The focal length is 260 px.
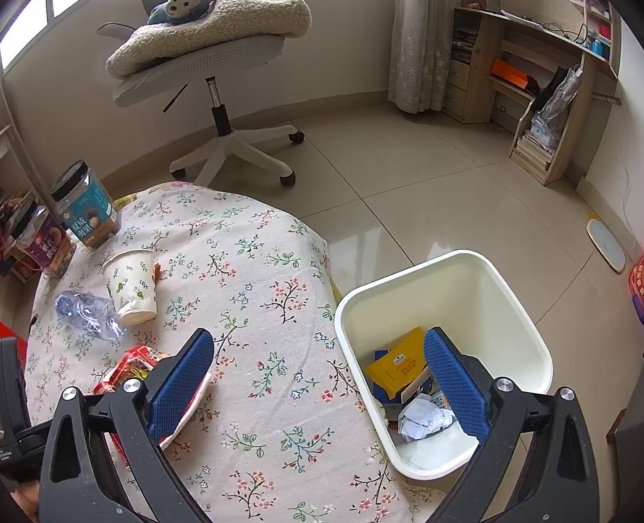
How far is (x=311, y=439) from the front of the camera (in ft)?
0.642

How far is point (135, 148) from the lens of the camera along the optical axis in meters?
0.962

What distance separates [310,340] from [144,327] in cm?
22.2

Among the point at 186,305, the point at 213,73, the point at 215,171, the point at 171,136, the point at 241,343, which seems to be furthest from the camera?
the point at 171,136

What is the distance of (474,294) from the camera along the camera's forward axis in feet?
1.059

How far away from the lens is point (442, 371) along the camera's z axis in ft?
0.290

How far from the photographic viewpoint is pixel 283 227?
1.182 feet

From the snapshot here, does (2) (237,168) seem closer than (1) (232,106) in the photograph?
Yes

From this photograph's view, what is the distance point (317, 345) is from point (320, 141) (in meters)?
0.983

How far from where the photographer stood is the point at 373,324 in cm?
33.6

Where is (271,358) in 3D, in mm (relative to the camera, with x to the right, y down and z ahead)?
(-51, 99, 247)

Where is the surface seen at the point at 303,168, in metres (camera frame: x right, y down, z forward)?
(-0.066, -0.340, 0.909)

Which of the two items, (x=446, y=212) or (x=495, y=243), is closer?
(x=495, y=243)

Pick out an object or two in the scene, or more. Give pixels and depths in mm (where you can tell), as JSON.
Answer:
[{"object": "yellow packet", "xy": [398, 365], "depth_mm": 423}, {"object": "noodle cup", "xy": [139, 358]}, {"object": "paper cup", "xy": [131, 285], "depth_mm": 246}, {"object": "office chair", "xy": [219, 66], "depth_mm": 454}, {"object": "white bin", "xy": [474, 307], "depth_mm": 330}]

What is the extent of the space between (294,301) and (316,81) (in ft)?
4.178

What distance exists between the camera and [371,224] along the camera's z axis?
2.360ft

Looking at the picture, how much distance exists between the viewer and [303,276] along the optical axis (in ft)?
0.999

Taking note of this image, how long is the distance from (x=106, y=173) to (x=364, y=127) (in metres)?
1.367
